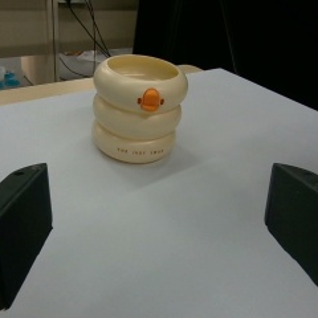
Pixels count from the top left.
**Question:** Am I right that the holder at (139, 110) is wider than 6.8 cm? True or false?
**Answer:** True

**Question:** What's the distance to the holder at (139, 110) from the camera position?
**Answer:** The camera is 28.3 cm from the holder at (139, 110).

